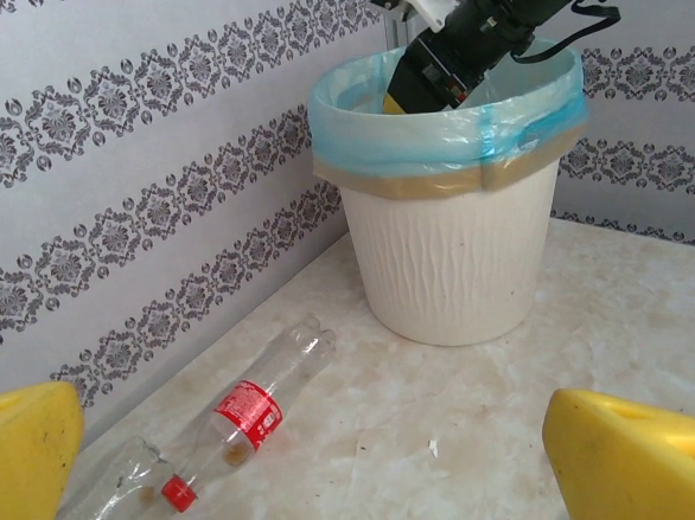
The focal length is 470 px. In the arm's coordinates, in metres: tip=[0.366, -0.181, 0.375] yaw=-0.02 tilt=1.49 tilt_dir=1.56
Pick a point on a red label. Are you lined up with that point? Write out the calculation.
Red label: pixel (247, 406)
Where the gripper would land if it went straight down: below the image
Error right in the image ≈ -0.119 m
Error up in the image ≈ 0.256 m
Image right, in the arm's axes = (cos(yaw), sin(yaw)) = (cos(-0.02), sin(-0.02)) = (1.000, -0.020)
Image up, in the arm's axes = (-sin(yaw), cos(yaw)) = (0.020, 1.000)
Move = error right × image right + error up × image up = -0.119 × (1.000, -0.020) + 0.256 × (0.020, 1.000) = (-0.114, 0.258) m
Target = tip + move = (0.366, -0.181) + (-0.114, 0.258) = (0.252, 0.077) m
Distance to move = √((-0.114)² + 0.258²) = 0.282 m
Lined up (within 0.02 m)? 0.282 ≥ 0.02, so no
